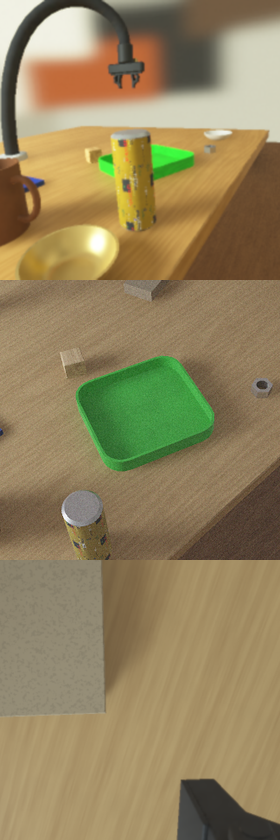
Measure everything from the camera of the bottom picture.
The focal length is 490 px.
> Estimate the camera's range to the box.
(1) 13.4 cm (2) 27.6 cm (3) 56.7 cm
(2) 27.6 cm
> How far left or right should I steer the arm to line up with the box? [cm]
left by 0.8 cm
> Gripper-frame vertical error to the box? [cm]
up by 1.5 cm
